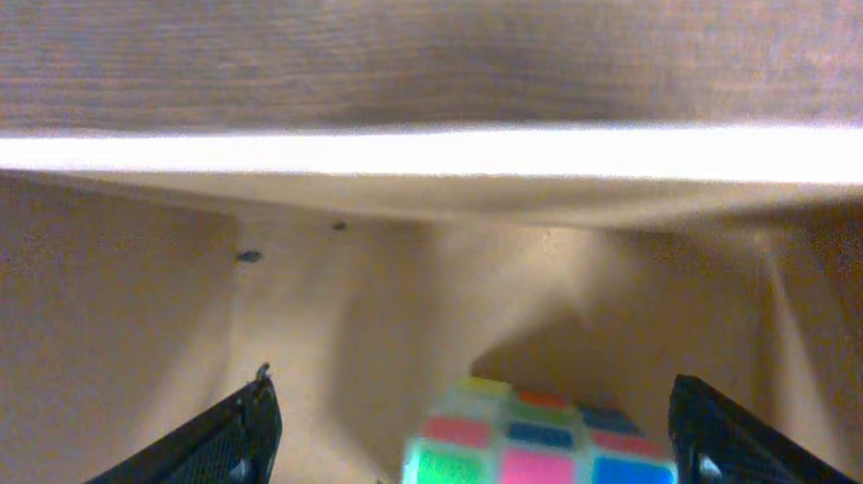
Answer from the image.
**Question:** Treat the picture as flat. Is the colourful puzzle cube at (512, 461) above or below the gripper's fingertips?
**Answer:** below

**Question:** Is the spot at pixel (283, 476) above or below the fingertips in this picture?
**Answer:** below

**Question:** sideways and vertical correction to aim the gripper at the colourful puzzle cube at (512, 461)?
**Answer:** 0.5in to the right and 0.7in down

